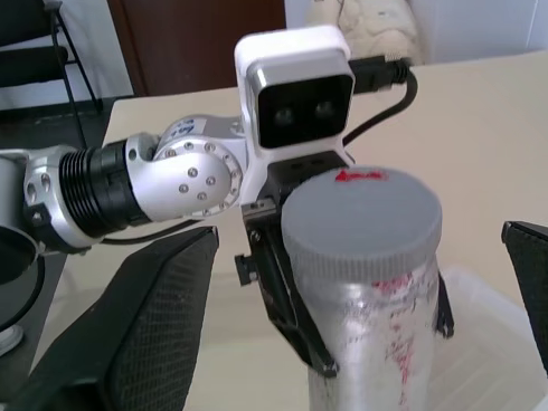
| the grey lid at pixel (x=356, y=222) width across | 0.048 m |
